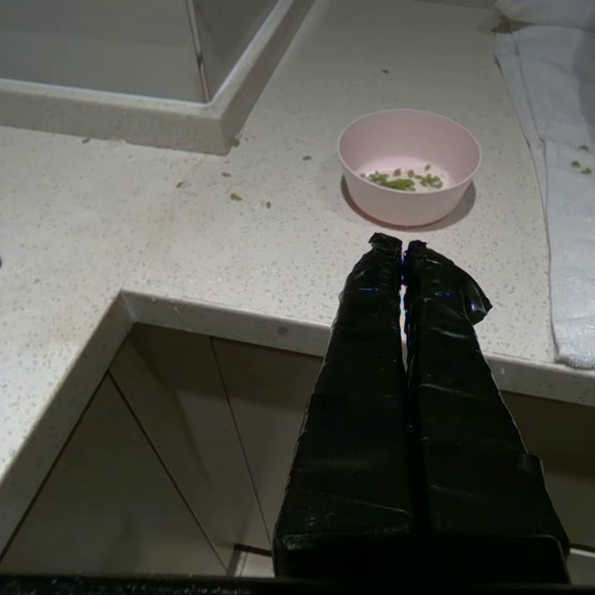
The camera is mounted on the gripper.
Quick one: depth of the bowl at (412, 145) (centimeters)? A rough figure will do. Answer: About 50 centimeters
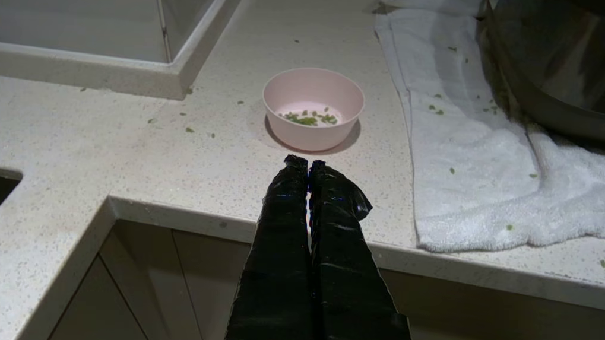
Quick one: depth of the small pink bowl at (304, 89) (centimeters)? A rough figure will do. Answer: About 50 centimeters
